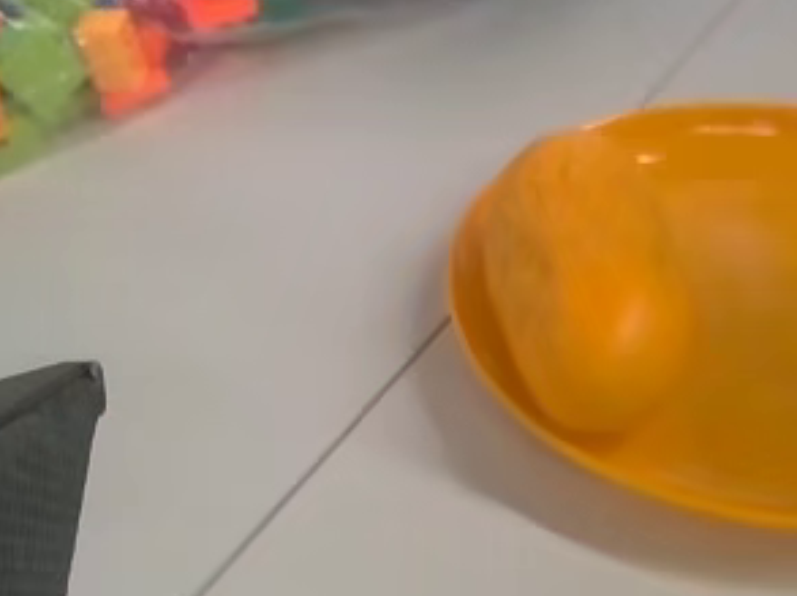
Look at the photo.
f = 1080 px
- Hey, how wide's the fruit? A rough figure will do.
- 2 in
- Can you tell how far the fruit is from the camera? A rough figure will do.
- 11 in
